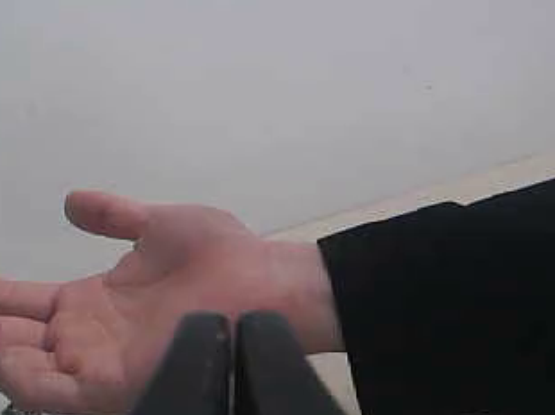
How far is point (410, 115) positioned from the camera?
69.3 cm

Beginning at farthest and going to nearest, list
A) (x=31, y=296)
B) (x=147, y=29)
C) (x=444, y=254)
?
(x=147, y=29), (x=31, y=296), (x=444, y=254)

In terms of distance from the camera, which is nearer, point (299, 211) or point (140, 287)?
point (140, 287)

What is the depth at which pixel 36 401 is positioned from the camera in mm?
315

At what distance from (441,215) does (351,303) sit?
47 millimetres

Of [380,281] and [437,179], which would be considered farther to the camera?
[437,179]

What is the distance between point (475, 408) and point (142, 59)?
1.420ft

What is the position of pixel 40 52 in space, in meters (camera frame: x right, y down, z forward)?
(-0.182, -0.119, 0.662)

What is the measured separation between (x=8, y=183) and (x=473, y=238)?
1.619ft

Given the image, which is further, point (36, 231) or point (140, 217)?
point (36, 231)

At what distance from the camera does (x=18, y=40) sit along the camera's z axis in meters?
0.657

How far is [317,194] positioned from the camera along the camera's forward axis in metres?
0.722

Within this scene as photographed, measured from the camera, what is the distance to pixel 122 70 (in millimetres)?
670

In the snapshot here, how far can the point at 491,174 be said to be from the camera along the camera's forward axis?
0.708 meters

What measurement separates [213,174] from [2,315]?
1.250 ft

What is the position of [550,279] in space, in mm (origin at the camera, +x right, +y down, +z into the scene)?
(90, 23, 301)

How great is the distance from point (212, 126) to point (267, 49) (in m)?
0.077

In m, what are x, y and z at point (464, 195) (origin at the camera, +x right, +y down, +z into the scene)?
(0.143, -0.010, 0.687)

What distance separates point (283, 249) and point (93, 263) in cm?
44.4

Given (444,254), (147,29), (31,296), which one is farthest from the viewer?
(147,29)

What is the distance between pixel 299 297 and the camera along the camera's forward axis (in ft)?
1.044

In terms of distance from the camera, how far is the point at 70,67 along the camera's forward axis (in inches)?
26.30

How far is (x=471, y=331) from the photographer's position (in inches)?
11.92
